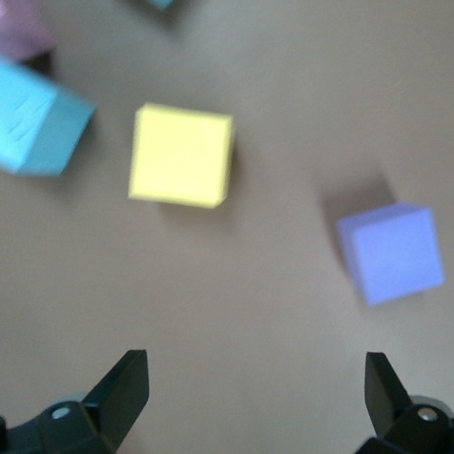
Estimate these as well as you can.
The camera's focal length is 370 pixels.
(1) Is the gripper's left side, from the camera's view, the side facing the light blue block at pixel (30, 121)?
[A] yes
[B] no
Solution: A
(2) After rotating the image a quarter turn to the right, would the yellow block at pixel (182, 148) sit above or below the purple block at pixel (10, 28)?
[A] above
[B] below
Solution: B
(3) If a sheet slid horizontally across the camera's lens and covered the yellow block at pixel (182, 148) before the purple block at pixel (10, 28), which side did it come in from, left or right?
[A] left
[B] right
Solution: B
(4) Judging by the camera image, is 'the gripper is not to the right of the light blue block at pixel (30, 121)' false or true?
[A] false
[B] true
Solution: A
